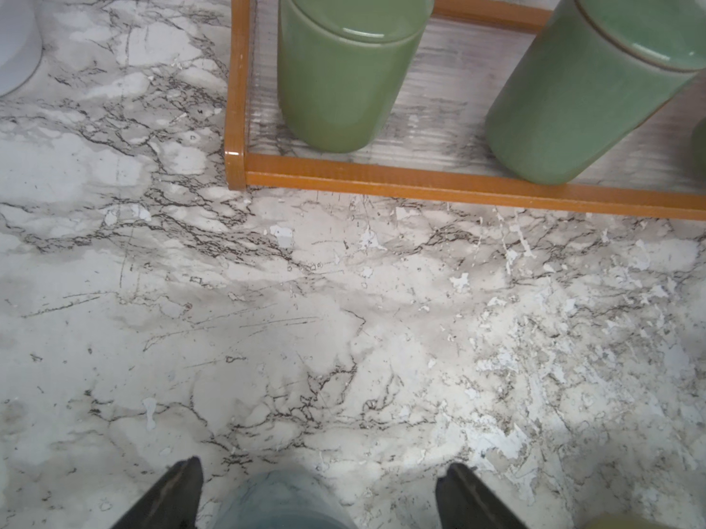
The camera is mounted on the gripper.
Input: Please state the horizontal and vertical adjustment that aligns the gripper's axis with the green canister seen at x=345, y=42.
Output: 13 millimetres right, then 116 millimetres up
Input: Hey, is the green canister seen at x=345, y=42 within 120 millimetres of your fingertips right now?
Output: nope
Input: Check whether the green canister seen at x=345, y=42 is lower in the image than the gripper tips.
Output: nope
